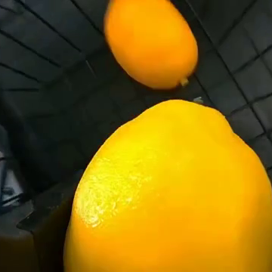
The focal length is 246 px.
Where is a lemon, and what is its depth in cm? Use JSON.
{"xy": [175, 197], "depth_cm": 6.3}
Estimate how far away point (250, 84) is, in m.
0.20
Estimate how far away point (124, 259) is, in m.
0.06
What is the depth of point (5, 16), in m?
0.24
